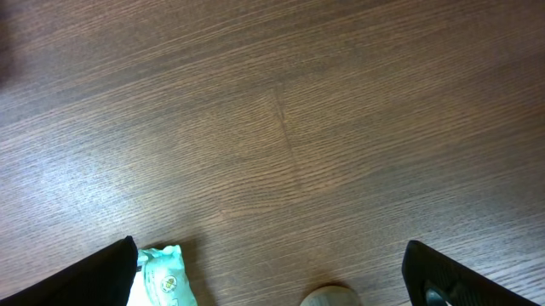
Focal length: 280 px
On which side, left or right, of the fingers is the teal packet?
Left.
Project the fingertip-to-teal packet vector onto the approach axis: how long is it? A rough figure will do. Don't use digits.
Eight centimetres.
